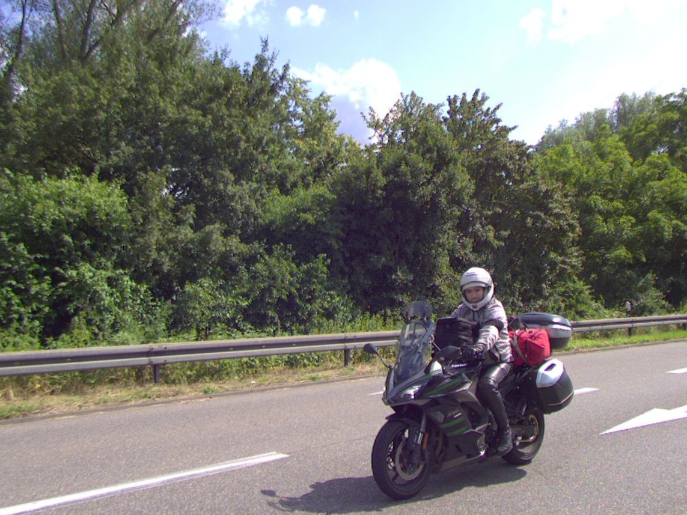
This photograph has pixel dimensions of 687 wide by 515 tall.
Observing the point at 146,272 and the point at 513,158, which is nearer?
the point at 146,272

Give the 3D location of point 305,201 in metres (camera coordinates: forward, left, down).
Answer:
(16.89, 1.10, -1.54)

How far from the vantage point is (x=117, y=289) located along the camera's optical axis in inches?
498

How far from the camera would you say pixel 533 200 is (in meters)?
22.1

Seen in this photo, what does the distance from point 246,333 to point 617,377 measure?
275 inches

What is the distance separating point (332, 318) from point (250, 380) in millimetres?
5554

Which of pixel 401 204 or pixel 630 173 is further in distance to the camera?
pixel 630 173

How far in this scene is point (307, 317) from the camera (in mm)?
15020

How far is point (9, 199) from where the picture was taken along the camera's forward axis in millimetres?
12045

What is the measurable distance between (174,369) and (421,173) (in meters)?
9.31

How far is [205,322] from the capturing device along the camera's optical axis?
13.5 m

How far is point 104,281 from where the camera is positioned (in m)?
12.7

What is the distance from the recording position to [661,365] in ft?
41.6

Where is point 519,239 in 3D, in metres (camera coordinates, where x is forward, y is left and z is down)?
(23.00, -6.65, -0.64)

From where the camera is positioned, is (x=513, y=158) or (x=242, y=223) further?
(x=513, y=158)

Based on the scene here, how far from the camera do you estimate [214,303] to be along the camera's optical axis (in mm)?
14254

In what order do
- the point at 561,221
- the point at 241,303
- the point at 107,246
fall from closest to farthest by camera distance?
1. the point at 107,246
2. the point at 241,303
3. the point at 561,221

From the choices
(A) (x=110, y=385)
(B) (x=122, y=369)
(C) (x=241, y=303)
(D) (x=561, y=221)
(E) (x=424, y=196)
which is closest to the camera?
(A) (x=110, y=385)

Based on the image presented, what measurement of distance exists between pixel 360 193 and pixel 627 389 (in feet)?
29.0

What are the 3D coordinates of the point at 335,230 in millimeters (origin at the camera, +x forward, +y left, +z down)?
(16082, 244, -691)

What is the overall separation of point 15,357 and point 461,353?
6218 mm

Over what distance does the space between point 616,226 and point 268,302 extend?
20317 mm

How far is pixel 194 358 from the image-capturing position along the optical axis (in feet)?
31.0
